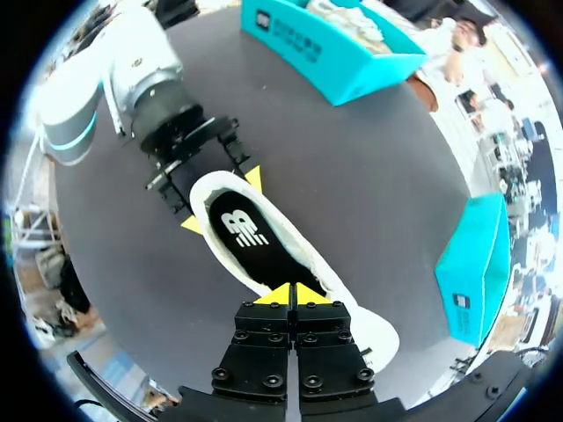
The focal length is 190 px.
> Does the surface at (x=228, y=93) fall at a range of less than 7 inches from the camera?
no
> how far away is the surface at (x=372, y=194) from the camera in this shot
11.8 inches
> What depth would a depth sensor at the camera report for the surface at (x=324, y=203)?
11.0 inches
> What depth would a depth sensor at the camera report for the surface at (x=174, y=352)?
8.1 inches
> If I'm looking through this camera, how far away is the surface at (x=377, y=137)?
12.4 inches
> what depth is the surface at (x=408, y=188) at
12.7 inches
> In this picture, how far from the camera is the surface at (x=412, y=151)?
13.2 inches
